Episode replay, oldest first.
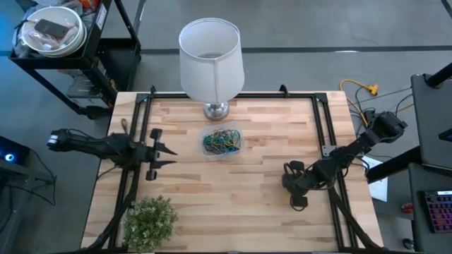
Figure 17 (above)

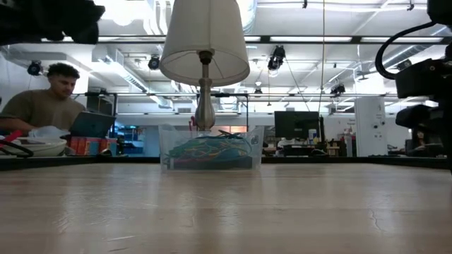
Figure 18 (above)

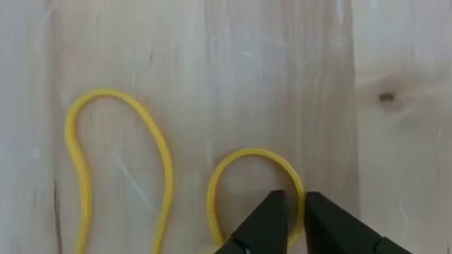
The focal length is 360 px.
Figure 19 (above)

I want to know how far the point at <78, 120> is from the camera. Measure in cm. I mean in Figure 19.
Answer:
Approximately 10.7cm.
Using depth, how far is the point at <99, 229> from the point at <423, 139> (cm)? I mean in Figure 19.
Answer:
9.6cm or so.
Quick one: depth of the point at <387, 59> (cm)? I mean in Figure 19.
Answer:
Roughly 9.4cm from the viewpoint.
